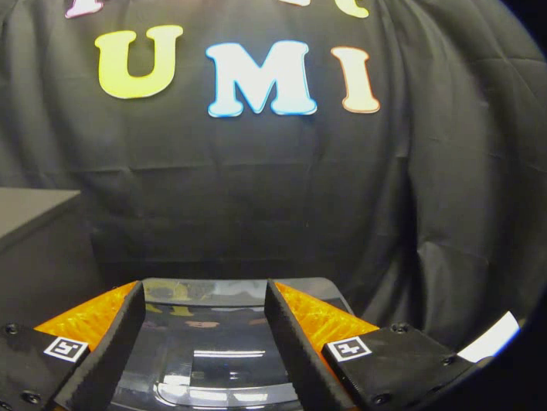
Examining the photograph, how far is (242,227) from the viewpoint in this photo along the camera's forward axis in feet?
2.79

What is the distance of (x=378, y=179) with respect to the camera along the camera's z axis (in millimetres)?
895

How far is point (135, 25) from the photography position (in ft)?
1.90

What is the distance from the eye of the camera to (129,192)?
29.29 inches

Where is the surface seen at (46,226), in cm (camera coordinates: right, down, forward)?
(-24.9, 3.4, 19.9)

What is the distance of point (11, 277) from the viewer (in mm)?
130

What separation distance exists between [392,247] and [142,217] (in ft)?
3.23

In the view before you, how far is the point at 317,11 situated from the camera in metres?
0.69

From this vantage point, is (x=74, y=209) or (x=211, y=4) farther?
(x=211, y=4)

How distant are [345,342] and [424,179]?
874mm

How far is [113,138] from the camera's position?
2.234ft

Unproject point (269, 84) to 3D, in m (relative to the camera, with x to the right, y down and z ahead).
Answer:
(0.006, -0.440, 0.733)

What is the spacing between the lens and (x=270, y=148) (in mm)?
789

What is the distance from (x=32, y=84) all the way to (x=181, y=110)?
58.3 cm

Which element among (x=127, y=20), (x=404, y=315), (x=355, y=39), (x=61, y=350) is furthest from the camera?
(x=404, y=315)

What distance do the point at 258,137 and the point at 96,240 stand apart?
0.71 meters

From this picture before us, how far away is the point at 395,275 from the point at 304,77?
37.04 inches

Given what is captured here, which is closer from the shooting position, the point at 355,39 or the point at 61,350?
the point at 61,350

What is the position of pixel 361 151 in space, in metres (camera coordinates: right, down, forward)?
(0.318, -0.207, 0.842)

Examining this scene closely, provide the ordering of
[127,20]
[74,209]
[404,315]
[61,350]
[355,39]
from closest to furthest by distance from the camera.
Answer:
[61,350]
[74,209]
[127,20]
[355,39]
[404,315]

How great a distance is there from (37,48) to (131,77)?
1.469ft

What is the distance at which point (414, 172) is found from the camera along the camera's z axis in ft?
2.64

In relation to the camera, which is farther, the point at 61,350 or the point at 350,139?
the point at 350,139
